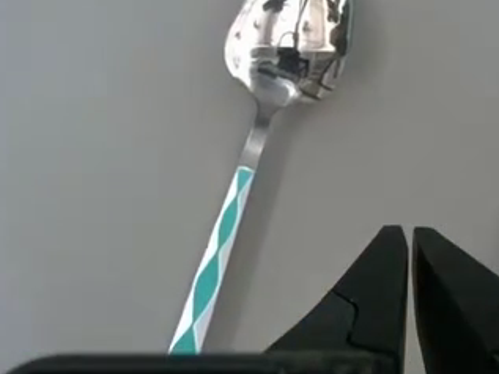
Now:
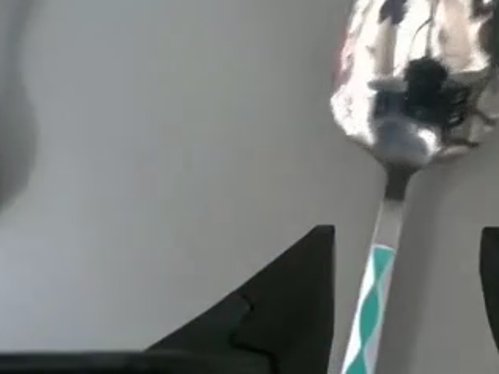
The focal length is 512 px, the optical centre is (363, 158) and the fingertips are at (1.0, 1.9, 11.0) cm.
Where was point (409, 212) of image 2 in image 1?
[269, 142]
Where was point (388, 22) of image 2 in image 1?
[270, 11]
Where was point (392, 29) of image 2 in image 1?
[273, 15]
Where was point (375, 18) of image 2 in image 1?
[261, 6]
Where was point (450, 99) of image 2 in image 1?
[308, 66]
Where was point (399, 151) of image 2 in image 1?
[267, 93]
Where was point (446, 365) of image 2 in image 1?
[283, 266]
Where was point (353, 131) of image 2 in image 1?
[237, 75]
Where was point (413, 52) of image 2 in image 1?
[285, 33]
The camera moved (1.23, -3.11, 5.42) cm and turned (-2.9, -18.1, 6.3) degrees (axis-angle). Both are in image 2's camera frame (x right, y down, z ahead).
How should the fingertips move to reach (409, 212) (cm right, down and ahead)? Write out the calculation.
Same point in image 1: (269, 142)
Lens distortion: small
With the camera's turn undone = (269, 142) rotated by (2.9, 18.1, -6.3) degrees = (429, 118)
Parallax in y = 118 - 212 = -94 px
Pixels from centre = 118 - 158 = -40 px
Depth = (focal length × move down - pixels from centre × move ahead) / parallax = (512 × (-3.11) - (-40) × 5.42) / (-94) = (-1592.32 - (-216.8)) / (-94) = -1375.52 / (-94) = 14.6 cm
Right of the camera = (x - centre x) × depth / focal length = (409 - 363) × 14.6 / 512 = 1.3 cm
Down from the camera = (y - centre y) × depth / focal length = (212 - 158) × 14.6 / 512 = 1.5 cm
From the fingertips = (right, down, depth) - fingertips = (1.3, 1.5, 14.6) - (1.0, 1.9, 11.0) = (0.3, -0.4, 3.6) cm
Would the fingertips close on that exact spot? no
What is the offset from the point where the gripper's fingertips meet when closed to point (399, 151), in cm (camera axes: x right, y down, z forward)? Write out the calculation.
Same point in image 1: (267, 93)
Lens distortion: small
With the camera's turn undone = (267, 93) rotated by (2.9, 18.1, -6.3) degrees = (422, 69)
Parallax in y = 69 - 151 = -82 px
Pixels from centre = 69 - 158 = -89 px
Depth = (focal length × move down - pixels from centre × move ahead) / parallax = (512 × (-3.11) - (-89) × 5.42) / (-82) = (-1592.32 - (-482.38)) / (-82) = -1109.94 / (-82) = 13.5 cm
Right of the camera = (x - centre x) × depth / focal length = (399 - 363) × 13.5 / 512 = 0.9 cm
Down from the camera = (y - centre y) × depth / focal length = (151 - 158) × 13.5 / 512 = -0.2 cm
From the fingertips = (right, down, depth) - fingertips = (0.9, -0.2, 13.5) - (1.0, 1.9, 11.0) = (-0.1, -2.1, 2.5) cm
Would the fingertips close on that exact spot? no
